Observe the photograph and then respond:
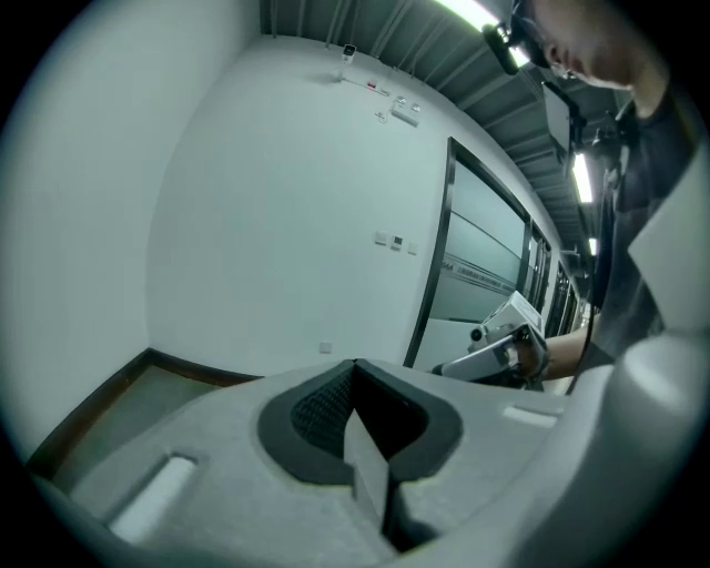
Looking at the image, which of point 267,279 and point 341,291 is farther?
point 341,291

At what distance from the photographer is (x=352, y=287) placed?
3.886 ft

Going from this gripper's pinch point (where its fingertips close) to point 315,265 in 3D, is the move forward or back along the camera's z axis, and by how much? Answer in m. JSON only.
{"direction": "forward", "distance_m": 0.978}

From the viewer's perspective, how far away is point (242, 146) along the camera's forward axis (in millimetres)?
835

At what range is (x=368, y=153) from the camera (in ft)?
3.653

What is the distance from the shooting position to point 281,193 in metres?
0.967

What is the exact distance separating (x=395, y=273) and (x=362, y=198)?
62.0 centimetres

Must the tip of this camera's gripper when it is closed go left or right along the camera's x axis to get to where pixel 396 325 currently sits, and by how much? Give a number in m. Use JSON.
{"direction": "right", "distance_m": 0.323}

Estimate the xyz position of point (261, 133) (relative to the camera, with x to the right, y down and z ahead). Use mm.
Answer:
(-673, -1015, 859)

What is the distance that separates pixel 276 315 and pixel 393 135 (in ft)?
5.571

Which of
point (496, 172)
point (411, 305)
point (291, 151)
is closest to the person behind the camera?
point (291, 151)

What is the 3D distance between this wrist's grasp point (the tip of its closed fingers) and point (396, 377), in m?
0.032

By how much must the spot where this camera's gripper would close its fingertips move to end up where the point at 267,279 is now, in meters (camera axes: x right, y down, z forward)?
(-0.581, -0.044, 0.892)

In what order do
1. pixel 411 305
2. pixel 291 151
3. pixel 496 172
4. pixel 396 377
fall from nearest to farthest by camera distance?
pixel 396 377
pixel 291 151
pixel 411 305
pixel 496 172

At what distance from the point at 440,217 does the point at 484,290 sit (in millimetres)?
1150

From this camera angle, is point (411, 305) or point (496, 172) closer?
point (411, 305)

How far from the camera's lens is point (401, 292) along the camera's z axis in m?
1.319

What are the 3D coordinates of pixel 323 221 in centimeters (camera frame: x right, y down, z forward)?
(-22.3, -37.6, 107.1)

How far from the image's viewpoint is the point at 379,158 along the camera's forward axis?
1.144m

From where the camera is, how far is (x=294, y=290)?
1062mm

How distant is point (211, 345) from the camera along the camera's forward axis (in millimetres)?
911

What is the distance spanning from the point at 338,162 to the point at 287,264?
2.644 ft

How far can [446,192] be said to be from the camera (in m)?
1.349

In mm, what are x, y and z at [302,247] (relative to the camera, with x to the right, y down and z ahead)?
(-355, -194, 1049)

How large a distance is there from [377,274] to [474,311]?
4.683ft

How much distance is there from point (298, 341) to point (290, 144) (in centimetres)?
138.8

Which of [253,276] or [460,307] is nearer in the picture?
[253,276]
